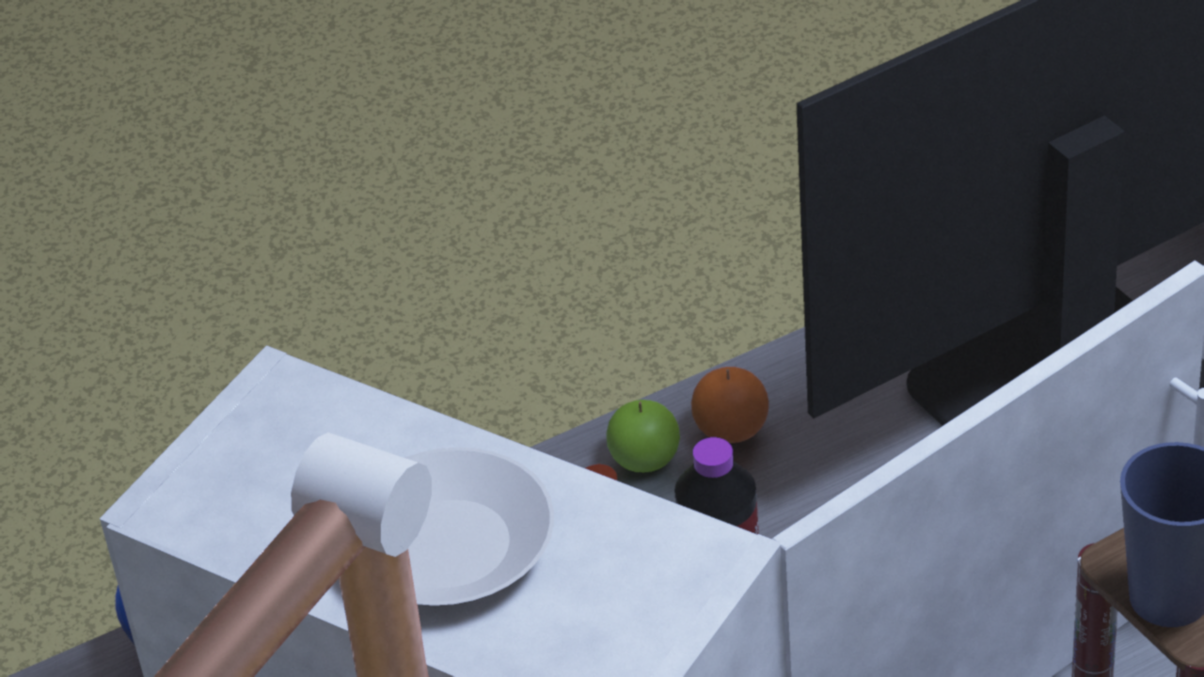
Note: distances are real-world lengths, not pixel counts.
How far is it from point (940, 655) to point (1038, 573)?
9.9cm

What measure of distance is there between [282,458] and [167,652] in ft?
0.528

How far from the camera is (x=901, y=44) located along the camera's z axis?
4328 millimetres

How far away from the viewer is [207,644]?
5.061ft

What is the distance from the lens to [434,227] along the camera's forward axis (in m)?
4.100

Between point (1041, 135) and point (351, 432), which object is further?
point (1041, 135)

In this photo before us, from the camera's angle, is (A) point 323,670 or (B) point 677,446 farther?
(B) point 677,446

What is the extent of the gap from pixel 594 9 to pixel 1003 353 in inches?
82.33

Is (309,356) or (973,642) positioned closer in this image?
(973,642)

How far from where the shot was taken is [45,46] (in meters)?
4.488

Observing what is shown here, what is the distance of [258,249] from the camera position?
161.13 inches

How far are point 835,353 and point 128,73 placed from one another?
94.35 inches

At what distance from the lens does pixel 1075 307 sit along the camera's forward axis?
91.72 inches

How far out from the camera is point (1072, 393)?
200.5cm

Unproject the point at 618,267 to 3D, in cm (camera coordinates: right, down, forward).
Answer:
(2.3, -9.8, 400.7)

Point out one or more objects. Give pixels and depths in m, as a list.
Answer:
- monitor (993,194): 2.234 m
- plate (478,525): 1.903 m

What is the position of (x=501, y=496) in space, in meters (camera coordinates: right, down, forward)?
(-0.066, 0.105, 1.913)

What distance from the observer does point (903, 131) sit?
2134 mm
